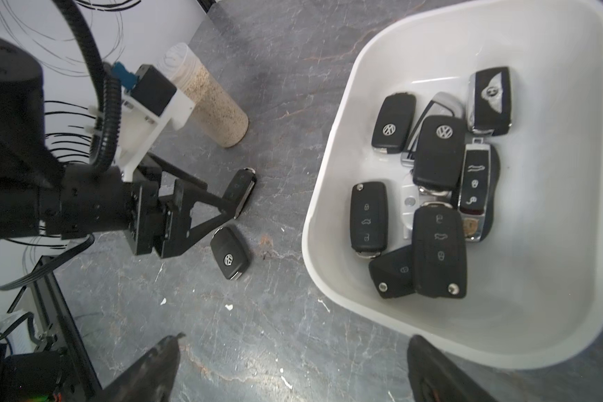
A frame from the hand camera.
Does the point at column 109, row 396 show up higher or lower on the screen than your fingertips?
lower
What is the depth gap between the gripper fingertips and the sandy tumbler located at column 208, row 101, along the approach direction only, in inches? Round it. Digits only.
10
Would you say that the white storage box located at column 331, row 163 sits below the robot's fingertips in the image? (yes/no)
no
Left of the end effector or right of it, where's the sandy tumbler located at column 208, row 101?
left
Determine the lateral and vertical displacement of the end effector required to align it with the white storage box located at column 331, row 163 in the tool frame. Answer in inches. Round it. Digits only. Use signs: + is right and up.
[1, 1]
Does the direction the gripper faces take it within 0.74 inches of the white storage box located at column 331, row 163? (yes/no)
no
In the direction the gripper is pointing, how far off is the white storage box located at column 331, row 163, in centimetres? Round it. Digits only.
14
